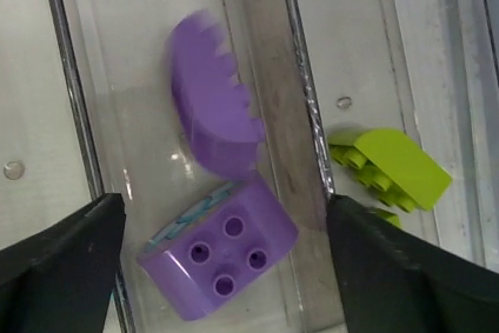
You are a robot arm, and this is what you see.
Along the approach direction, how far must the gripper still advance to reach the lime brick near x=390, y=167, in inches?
1.6
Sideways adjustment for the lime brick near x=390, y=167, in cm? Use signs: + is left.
-7.1
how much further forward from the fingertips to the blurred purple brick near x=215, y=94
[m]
0.054
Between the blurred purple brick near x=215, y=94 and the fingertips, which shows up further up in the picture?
the blurred purple brick near x=215, y=94
